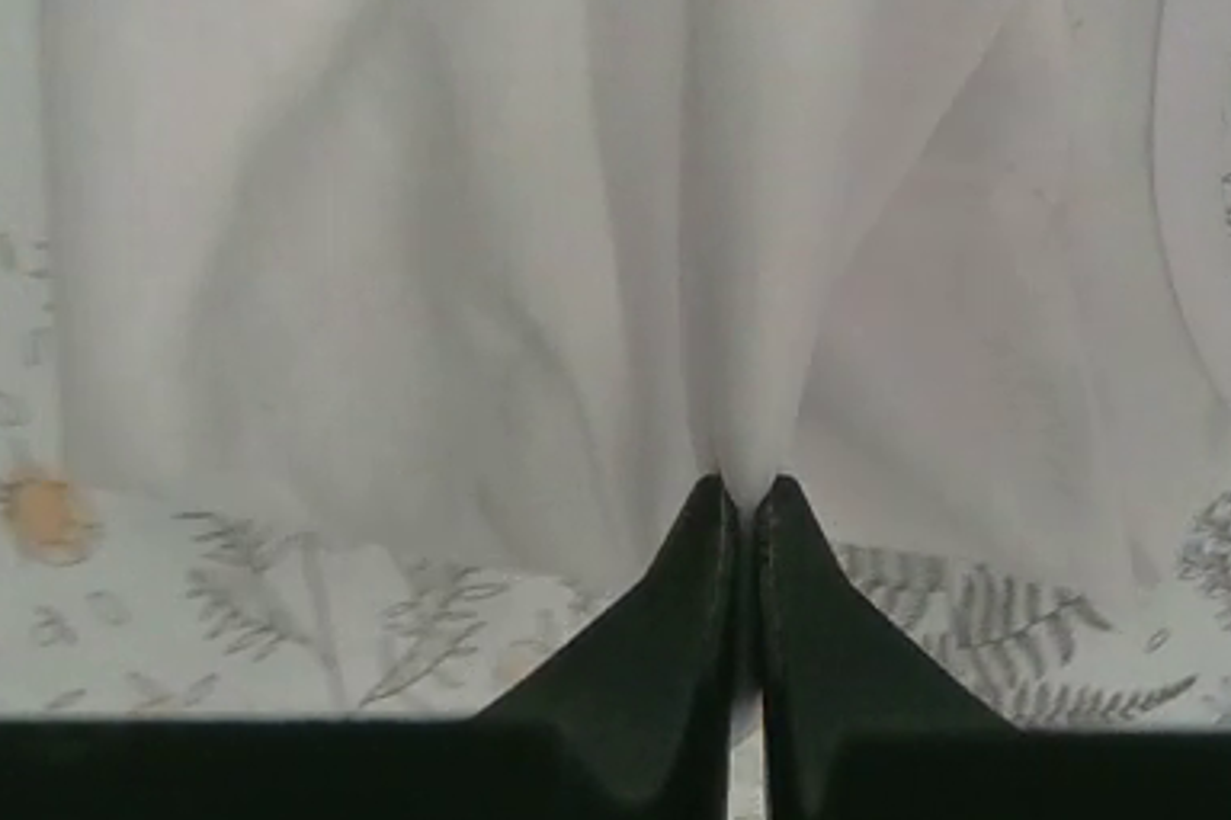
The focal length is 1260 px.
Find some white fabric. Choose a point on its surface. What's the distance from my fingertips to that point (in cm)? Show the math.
Where the fingertips would meet: pixel (749, 503), depth ≈ 14.9 cm
White fabric: pixel (578, 110), depth ≈ 21.7 cm
Ahead = object depth − fingertip depth = 21.7 − 14.9 = 6.8 cm
Right of the fingertips ≈ -3.0 cm
Down from the fingertips ≈ -5.9 cm
Total distance = √(ahead² + right² + down²) = √(6.8² + (-3.0)² + (-5.9)²) = 9.5 cm
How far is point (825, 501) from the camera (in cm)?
24.8
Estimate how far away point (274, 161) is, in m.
0.233
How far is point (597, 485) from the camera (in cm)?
23.3
